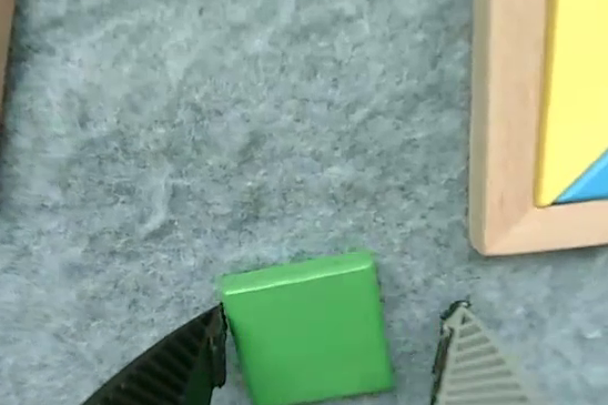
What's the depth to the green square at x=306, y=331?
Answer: roughly 11.5 centimeters
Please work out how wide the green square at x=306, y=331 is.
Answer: roughly 3.4 centimeters
